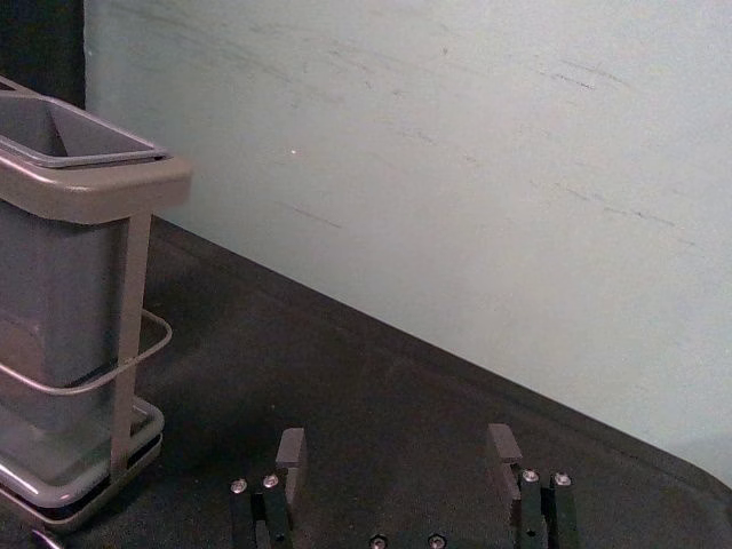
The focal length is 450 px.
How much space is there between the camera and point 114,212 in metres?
0.139

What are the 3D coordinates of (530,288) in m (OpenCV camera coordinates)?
(0.253, 0.020, 0.690)

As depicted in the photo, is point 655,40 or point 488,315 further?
point 488,315

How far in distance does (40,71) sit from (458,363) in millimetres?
817

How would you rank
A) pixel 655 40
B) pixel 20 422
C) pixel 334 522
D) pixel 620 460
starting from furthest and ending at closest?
pixel 655 40, pixel 620 460, pixel 334 522, pixel 20 422

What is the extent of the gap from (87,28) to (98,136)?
30.99 inches

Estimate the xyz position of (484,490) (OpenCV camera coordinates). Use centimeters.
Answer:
(7.7, 13.9, 29.0)

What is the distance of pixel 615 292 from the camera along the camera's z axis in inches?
25.69

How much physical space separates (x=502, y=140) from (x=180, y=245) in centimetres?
45.2

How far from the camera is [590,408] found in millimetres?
726

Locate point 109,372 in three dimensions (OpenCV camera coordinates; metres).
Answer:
(-0.105, 0.040, 0.183)

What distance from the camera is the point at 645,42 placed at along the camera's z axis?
1.779 feet

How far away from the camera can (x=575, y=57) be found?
0.569 meters

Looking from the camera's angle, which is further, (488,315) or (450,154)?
(488,315)

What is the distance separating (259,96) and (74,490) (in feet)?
2.118

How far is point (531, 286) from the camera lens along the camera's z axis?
68.8 centimetres

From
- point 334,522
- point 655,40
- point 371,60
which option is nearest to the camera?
point 334,522

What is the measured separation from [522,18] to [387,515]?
1.947 feet

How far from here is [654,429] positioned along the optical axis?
70.7cm

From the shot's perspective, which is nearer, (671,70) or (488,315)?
(671,70)

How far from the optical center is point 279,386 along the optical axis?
1.039ft

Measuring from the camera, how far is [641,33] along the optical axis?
1.774 feet

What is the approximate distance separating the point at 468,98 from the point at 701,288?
0.416 metres
